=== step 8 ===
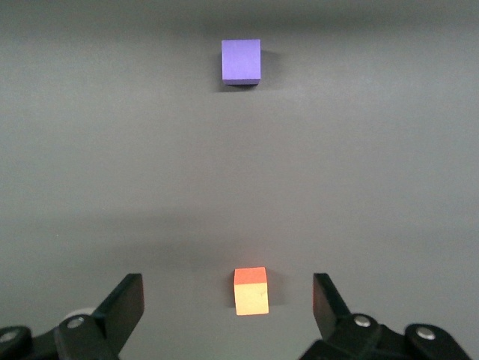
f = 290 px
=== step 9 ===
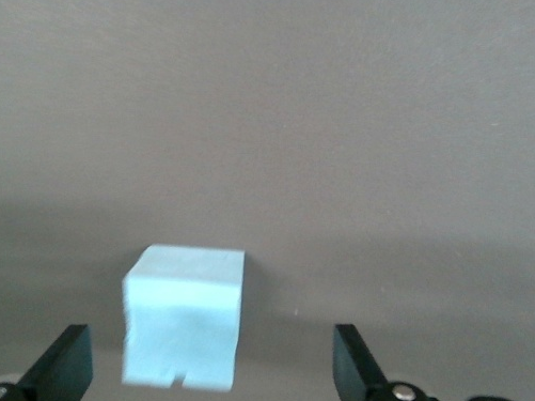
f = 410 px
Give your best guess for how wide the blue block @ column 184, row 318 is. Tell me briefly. I'd say 62 mm.
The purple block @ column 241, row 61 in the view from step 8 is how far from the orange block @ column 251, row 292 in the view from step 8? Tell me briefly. Estimated: 398 mm.
